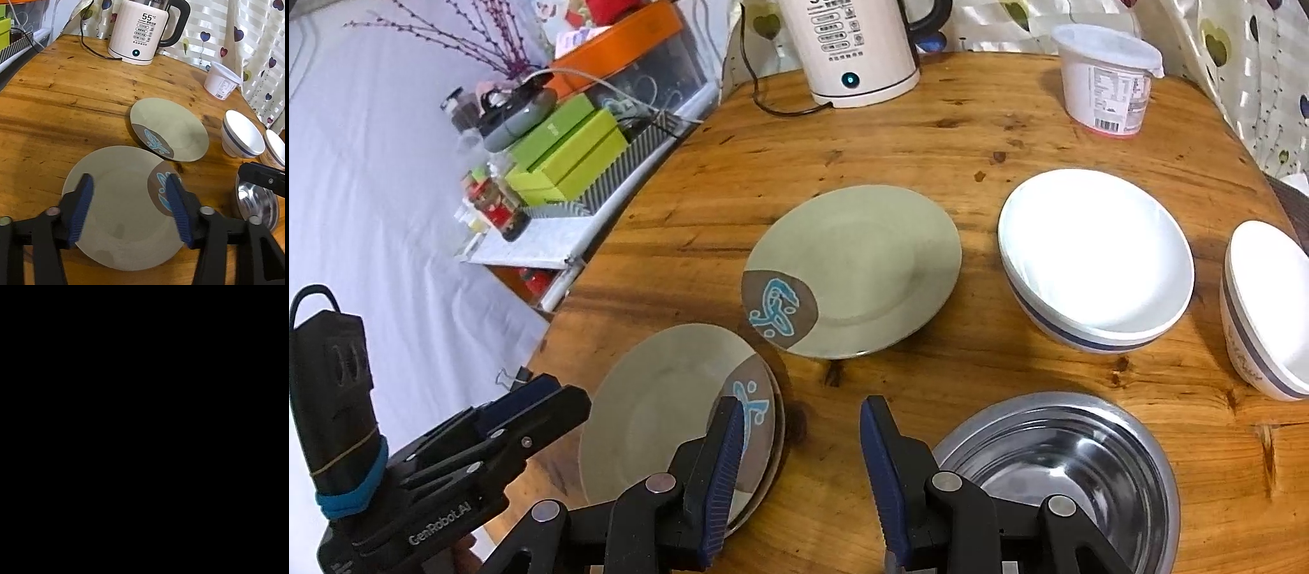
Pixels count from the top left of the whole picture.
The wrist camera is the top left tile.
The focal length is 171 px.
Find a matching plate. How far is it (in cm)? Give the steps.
Pixel: (174, 128)
Opposite edges: (131, 107), (206, 152)
Size in the image = sqrt((206 - 131)^2 + (152 - 107)^2) = 87 px
Actual size ≈ 14.9 cm
Distance = focal length * actual size / size in the image = 171 * 14.9 / 87 = 29.3 cm
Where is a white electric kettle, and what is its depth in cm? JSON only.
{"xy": [146, 28], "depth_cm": 38.9}
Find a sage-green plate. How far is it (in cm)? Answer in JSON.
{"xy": [123, 215], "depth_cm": 18.0}
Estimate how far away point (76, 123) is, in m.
0.259
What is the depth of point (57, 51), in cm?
41.5
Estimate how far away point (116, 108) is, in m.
0.307
